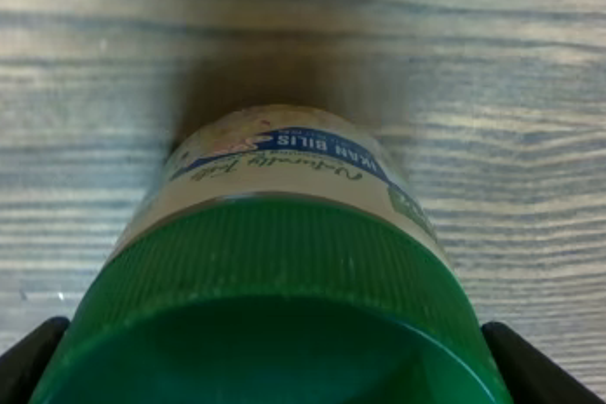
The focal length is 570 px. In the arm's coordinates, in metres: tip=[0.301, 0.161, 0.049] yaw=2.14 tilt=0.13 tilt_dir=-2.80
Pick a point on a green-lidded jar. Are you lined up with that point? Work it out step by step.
Green-lidded jar: pixel (272, 340)
Going straight down, the gripper lands at: (287, 211)
Offset right in the image ≈ -0.003 m
Offset up in the image ≈ 0.022 m, ignoring height (the point only appears below the landing spot because of the viewpoint)
Image right, in the arm's axes = (cos(yaw), sin(yaw)) = (cos(2.14), sin(2.14)) = (-0.539, 0.842)
Image up, in the arm's axes = (-sin(yaw), cos(yaw)) = (-0.842, -0.539)
Move = offset right × image right + offset up × image up = -0.003 × (-0.539, 0.842) + 0.022 × (-0.842, -0.539) = (-0.017, -0.014) m
Target = tip + move = (0.301, 0.161) + (-0.017, -0.014) = (0.284, 0.147) m
Length of the move = √((-0.017)² + (-0.014)²) = 0.022 m
Lined up (within 0.02 m)? 0.022 ≥ 0.02, so no
